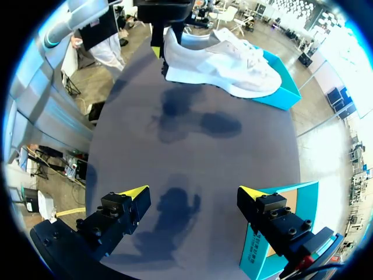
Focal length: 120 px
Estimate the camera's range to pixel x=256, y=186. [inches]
16.0 inches
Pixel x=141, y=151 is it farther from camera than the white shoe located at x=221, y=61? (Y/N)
Y
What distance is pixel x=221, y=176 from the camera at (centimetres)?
40.4 centimetres
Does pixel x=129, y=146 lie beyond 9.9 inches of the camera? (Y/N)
Y
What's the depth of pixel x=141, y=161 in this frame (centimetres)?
38.6 centimetres
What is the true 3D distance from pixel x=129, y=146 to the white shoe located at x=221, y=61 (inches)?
15.2 inches
